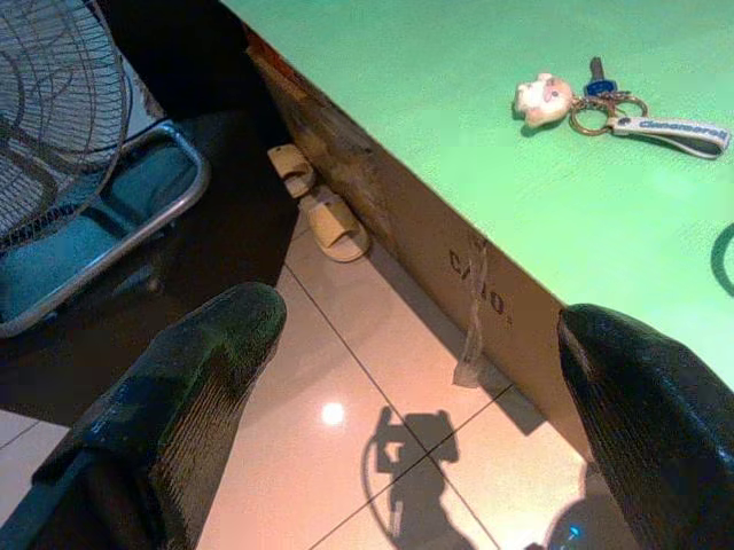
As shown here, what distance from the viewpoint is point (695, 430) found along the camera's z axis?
0.062 m

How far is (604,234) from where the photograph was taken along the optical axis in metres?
0.262

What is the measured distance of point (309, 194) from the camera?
1.015 m

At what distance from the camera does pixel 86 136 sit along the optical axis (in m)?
0.651

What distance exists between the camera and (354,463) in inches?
30.13

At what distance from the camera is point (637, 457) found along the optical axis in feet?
0.240

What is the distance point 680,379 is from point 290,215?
3.156 feet

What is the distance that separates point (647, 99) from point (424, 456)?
606mm

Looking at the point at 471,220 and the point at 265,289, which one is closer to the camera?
the point at 265,289

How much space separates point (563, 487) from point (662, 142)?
56.5 centimetres

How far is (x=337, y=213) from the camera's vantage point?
0.943 meters

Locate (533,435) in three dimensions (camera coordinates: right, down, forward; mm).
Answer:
(247, 244, 727)

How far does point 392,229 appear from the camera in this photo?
788 mm

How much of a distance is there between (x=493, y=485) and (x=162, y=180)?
688 mm

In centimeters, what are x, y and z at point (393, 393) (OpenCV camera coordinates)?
(3.4, 19.8, 80.8)

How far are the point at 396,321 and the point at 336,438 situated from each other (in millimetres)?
230

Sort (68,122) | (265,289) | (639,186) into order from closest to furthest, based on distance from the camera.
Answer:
(265,289)
(639,186)
(68,122)

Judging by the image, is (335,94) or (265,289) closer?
(265,289)

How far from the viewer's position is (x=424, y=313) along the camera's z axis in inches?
34.15

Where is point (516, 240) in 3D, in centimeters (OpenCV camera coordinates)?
(8.2, -2.2, 27.1)

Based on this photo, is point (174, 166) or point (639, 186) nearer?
point (639, 186)

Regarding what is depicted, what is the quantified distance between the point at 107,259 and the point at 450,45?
1.774 feet

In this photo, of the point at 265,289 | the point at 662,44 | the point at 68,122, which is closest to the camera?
the point at 265,289
